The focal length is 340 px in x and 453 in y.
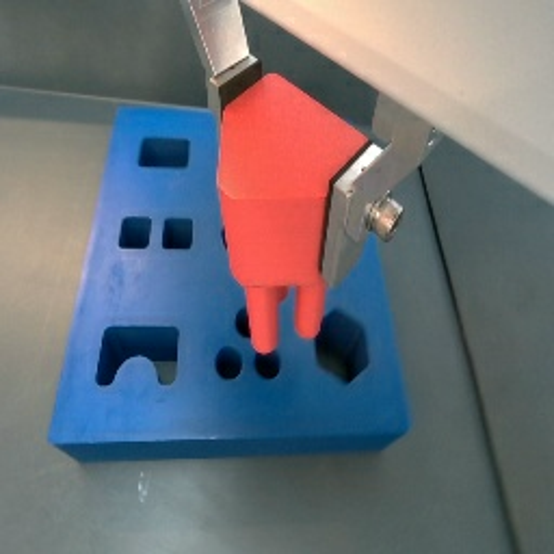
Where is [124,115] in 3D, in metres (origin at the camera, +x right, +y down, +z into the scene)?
(-0.137, -0.113, 0.314)

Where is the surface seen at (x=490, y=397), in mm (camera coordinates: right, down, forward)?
(185, 76, 281)

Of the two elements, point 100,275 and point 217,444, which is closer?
point 217,444

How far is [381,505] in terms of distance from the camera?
9.85 inches

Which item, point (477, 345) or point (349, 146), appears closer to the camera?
point (349, 146)

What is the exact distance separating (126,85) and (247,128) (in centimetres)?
32.4

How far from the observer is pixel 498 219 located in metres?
0.314

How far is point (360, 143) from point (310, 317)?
7.6 cm

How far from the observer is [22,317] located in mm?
278

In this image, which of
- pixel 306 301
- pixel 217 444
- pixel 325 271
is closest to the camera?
pixel 325 271

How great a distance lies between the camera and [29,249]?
30.3 cm

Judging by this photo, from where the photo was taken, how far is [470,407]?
0.945ft

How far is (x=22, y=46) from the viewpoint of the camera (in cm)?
36.2

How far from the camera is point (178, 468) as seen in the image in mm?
246

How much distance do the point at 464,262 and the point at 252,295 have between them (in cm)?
26.0

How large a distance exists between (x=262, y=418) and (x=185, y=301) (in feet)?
0.273

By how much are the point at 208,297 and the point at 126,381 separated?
0.069 metres

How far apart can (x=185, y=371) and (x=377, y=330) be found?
14.0 centimetres

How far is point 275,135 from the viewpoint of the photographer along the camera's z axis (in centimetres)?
13.0

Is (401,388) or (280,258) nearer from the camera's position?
(280,258)

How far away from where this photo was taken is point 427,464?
0.870ft

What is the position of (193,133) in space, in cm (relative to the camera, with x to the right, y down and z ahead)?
(-7.2, -10.1, 31.4)

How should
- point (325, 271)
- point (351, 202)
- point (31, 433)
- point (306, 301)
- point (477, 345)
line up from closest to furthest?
point (351, 202) → point (325, 271) → point (306, 301) → point (31, 433) → point (477, 345)
